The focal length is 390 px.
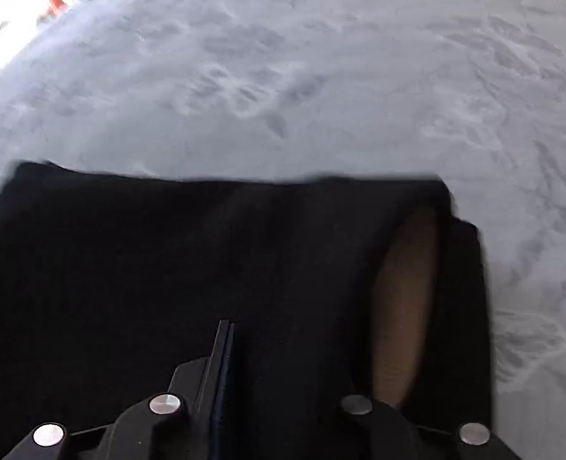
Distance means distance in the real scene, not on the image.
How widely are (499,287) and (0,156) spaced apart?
49.9cm

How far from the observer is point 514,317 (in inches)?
6.46

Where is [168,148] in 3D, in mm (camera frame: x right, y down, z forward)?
(-90, -65, 294)

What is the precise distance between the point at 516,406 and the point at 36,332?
0.232m

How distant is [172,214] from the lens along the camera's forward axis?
178mm

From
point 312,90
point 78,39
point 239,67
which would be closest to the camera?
point 312,90

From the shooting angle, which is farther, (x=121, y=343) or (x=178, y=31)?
(x=178, y=31)

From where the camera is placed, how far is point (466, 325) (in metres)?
0.142

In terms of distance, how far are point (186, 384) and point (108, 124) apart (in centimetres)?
32.3

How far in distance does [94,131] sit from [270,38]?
0.684 ft

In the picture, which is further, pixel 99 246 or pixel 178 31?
pixel 178 31

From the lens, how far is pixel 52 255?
18.1 cm

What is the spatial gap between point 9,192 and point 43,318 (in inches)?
4.38

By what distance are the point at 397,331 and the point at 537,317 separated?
94 millimetres

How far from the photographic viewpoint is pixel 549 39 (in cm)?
30.7

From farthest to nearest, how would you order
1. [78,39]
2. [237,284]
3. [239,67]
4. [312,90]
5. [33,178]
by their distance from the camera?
[78,39], [239,67], [312,90], [33,178], [237,284]

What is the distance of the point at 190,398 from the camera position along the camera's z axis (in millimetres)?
81

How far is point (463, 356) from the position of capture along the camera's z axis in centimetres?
13.5

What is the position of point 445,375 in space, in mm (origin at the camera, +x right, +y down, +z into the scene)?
(62, 55, 130)

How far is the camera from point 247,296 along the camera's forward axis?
0.141 meters

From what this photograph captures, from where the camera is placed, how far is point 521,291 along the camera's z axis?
6.73 inches

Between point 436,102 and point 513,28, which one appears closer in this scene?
point 436,102

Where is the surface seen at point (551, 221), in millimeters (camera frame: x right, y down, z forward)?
(159, -5, 189)
